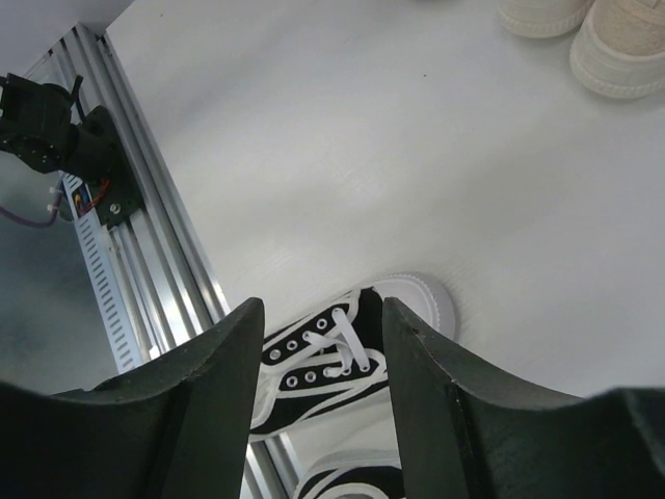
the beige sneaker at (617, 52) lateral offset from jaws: 0.207 m right
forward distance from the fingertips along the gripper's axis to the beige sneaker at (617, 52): 0.211 m
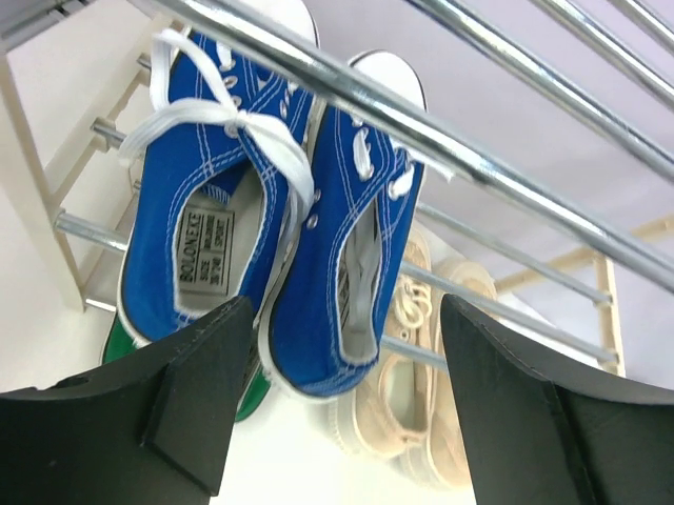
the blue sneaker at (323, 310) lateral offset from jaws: 0.009 m left
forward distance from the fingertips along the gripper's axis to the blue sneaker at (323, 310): 0.018 m
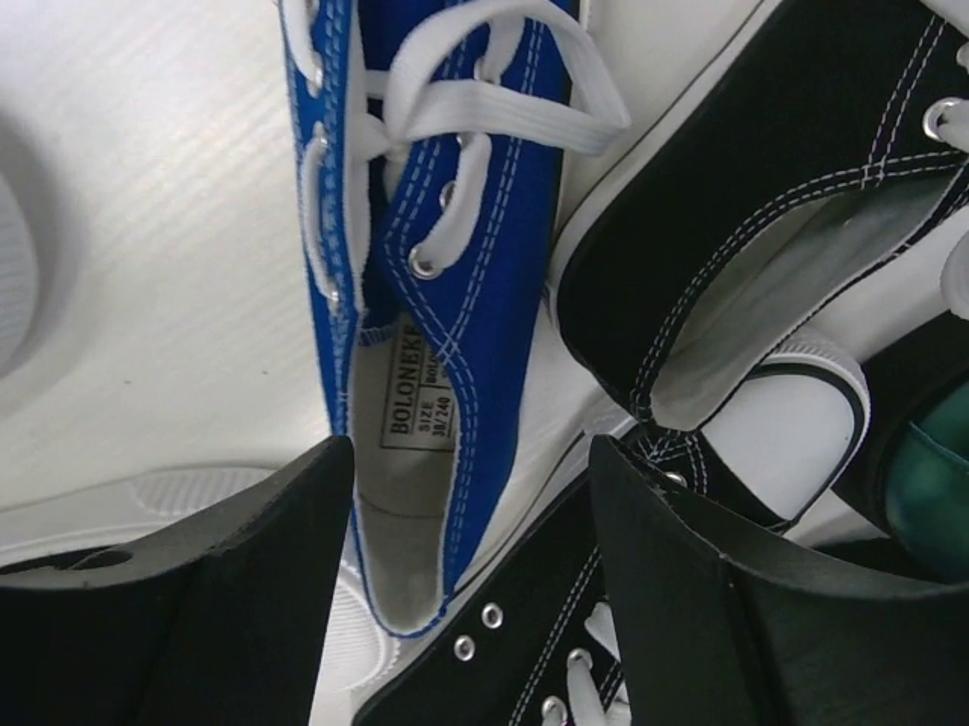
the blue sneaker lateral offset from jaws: 0.007 m left
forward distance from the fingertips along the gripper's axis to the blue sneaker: 0.048 m
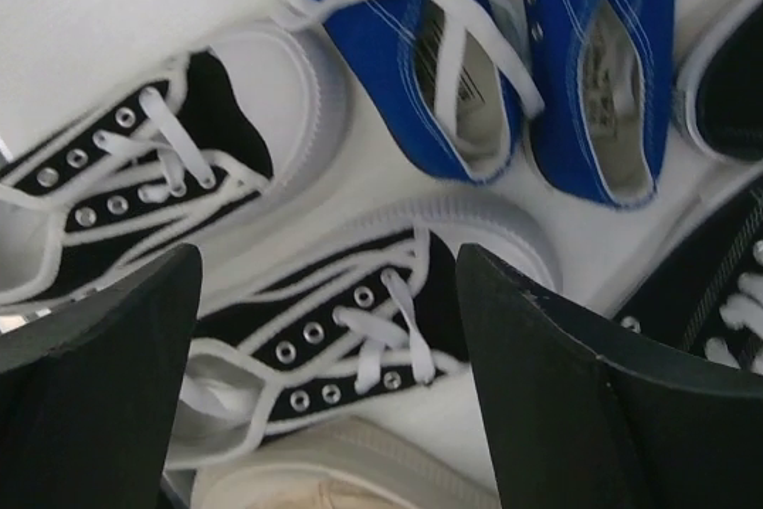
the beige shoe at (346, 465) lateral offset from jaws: 0.006 m right
